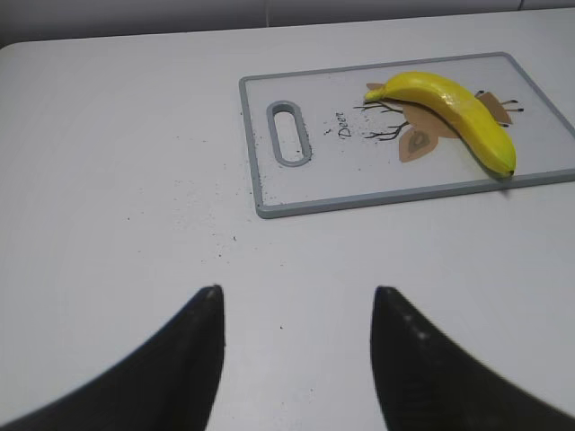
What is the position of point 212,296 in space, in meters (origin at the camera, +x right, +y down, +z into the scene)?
(-0.019, 0.023, 0.108)

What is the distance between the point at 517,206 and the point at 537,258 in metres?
0.06

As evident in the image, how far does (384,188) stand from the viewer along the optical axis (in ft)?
1.46

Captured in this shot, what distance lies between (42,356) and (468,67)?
1.848 feet

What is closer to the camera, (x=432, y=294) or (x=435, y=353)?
(x=435, y=353)

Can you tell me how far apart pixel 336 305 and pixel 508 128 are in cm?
29.6

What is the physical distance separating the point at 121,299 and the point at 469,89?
457 mm

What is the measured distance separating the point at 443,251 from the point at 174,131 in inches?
12.50

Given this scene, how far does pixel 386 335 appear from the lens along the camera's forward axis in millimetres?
105

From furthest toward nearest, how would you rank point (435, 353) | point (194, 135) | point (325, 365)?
point (194, 135) > point (325, 365) > point (435, 353)

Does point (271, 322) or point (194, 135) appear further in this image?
point (194, 135)

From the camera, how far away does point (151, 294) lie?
37.7cm

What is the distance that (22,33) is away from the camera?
65.9cm

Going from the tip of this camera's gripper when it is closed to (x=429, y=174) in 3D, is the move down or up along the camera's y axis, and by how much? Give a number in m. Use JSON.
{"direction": "up", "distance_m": 0.061}

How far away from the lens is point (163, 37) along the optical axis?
0.63 m

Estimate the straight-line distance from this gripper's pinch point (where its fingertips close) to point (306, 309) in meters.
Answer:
0.26

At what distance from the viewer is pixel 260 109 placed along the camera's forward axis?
52.4 cm

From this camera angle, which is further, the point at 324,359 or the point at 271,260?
the point at 271,260

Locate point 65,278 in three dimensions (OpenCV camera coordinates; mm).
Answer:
(-196, 67, 387)

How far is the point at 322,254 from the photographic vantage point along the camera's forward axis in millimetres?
402

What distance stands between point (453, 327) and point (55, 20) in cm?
66.6

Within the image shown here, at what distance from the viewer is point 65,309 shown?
0.37 metres

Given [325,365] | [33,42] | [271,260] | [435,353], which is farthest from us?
[33,42]

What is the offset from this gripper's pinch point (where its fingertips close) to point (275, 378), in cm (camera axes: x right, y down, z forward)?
(-1.3, 10.0, 21.3)

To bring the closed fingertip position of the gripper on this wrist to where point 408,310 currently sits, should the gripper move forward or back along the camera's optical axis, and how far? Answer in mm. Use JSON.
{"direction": "back", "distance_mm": 18}

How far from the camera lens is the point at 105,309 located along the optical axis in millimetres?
369

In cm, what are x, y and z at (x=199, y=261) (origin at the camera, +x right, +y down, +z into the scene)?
(-8.1, 5.4, 39.8)
